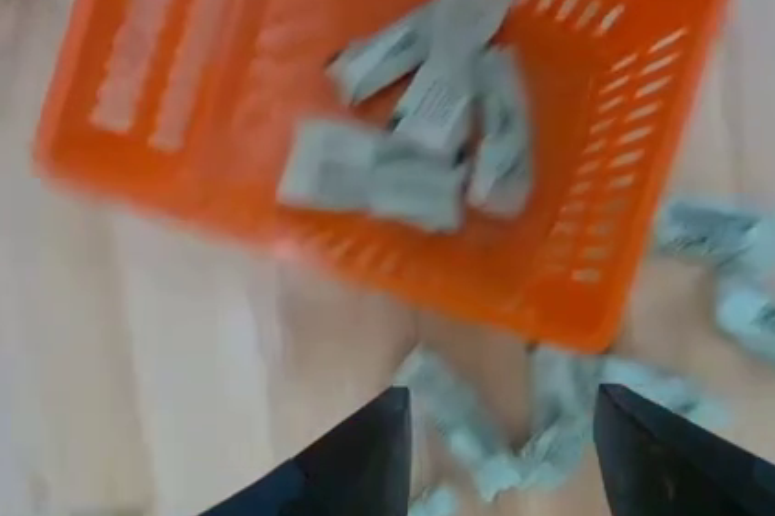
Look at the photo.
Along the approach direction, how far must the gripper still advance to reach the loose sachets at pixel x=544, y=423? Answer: 8.6 centimeters.
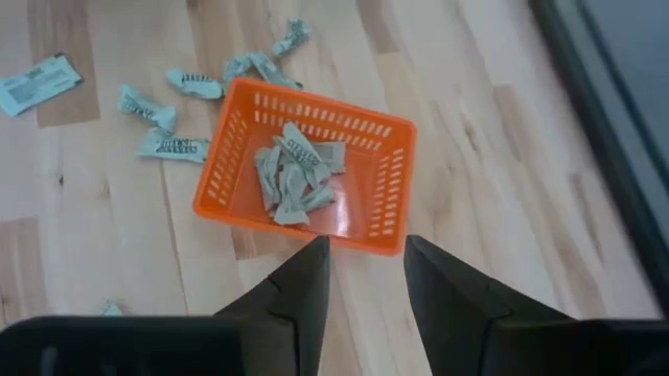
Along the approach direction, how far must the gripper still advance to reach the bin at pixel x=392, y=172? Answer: 18.5 centimeters.
